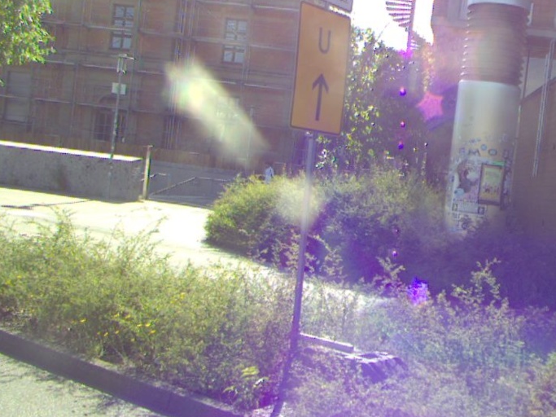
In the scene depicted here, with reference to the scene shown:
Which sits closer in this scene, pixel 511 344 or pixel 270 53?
pixel 511 344

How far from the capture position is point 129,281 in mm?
7855

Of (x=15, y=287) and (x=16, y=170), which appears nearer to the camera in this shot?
(x=15, y=287)

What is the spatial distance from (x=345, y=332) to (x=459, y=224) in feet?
18.4

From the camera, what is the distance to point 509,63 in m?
11.4

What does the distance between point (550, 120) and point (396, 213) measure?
13627 mm

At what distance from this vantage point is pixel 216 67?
4483cm

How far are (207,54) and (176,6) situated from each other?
292 cm

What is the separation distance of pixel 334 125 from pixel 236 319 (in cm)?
169

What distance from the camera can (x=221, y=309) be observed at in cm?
614

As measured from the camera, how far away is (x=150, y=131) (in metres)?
45.0

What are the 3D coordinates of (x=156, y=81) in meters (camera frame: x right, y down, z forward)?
(-6.40, -6.63, 44.92)

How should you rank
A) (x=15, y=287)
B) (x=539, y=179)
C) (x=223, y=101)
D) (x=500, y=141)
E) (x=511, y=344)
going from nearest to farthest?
1. (x=511, y=344)
2. (x=15, y=287)
3. (x=500, y=141)
4. (x=539, y=179)
5. (x=223, y=101)

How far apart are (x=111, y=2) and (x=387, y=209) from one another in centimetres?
3658

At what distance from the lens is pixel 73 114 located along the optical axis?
46150 mm

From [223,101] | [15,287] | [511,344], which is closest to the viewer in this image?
[511,344]

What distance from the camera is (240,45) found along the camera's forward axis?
43.2 meters

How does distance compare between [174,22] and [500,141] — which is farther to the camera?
[174,22]

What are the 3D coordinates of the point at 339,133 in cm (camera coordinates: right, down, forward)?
(47, -55, 612)

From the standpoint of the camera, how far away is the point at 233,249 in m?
14.6

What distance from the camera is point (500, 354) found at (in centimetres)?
539

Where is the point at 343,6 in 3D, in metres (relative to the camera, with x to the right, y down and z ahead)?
(0.51, -1.47, 6.10)

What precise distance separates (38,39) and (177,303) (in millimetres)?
4130
